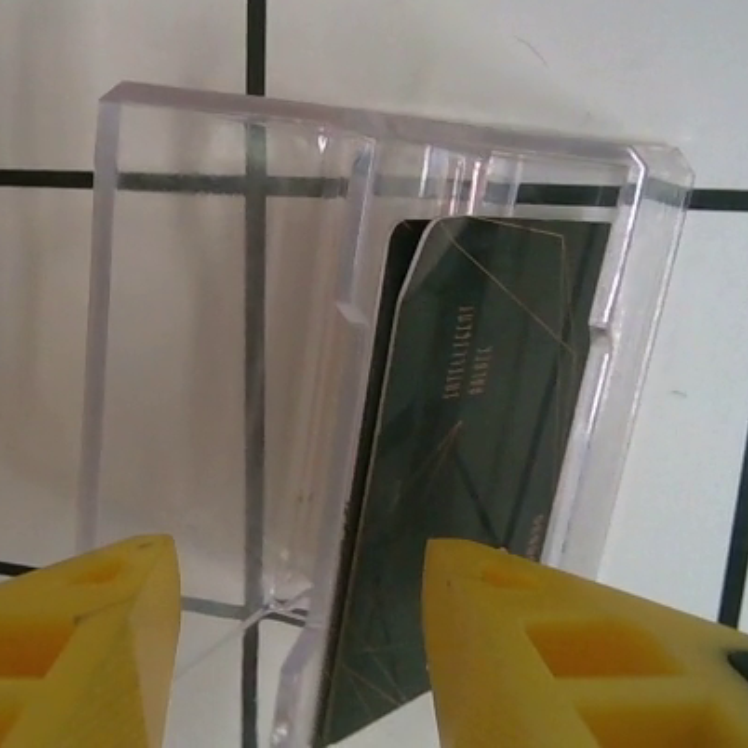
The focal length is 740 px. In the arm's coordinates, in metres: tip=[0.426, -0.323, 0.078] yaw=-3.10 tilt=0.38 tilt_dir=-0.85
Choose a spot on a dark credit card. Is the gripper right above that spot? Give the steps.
Dark credit card: at (480, 348)
Where the gripper would land: (322, 526)
Gap right in the image ~ 0.021 m
Gap up in the image ~ 0.025 m
Image right, in the arm's axes = (cos(yaw), sin(yaw)) = (cos(-3.10), sin(-3.10)) = (-0.999, -0.042)
Image up, in the arm's axes = (-sin(yaw), cos(yaw)) = (0.042, -0.999)
Move = gap right * image right + gap up * image up = 0.021 * (-0.999, -0.042) + 0.025 * (0.042, -0.999) = (-0.020, -0.026) m
Goal = tip + move = (0.426, -0.323) + (-0.020, -0.026) = (0.406, -0.349) m
Distance to move = sqrt((-0.020)**2 + (-0.026)**2) = 0.033 m
Lined up (within 0.02 m)? 0.033 >= 0.02, so no
